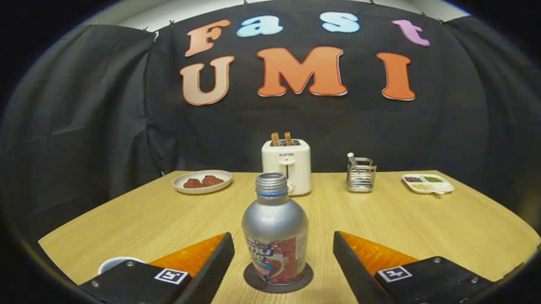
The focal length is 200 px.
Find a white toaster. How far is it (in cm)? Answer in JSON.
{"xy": [286, 165], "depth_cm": 58.8}
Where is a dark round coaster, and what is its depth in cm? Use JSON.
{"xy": [278, 283], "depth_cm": 23.0}
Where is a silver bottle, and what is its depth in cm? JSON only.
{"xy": [275, 231], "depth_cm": 19.0}
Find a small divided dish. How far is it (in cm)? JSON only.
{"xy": [428, 183], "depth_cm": 53.8}
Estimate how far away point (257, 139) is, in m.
0.933
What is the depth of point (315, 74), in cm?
79.2
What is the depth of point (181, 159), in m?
1.051
